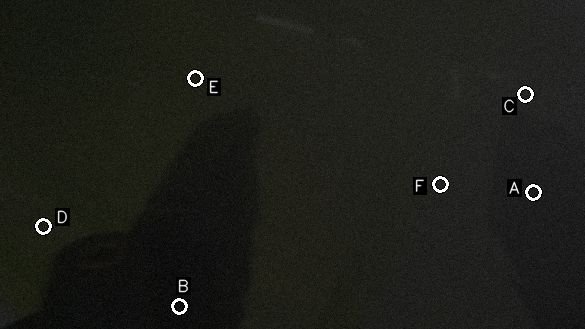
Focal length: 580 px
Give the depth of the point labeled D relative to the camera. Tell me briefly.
It's roughly 19.3 cm from the lens.
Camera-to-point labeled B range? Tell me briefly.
Approximately 7.4 cm.
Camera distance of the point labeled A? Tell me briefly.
It's 8.4 cm away.
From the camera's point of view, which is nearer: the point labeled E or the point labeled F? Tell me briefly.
The point labeled F is closest.
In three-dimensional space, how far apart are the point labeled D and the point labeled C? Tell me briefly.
They're about 15.3 cm apart.
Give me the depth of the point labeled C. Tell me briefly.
I'd estimate 14.8 cm.
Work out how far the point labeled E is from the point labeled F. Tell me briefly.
My estimate is 8.8 cm.
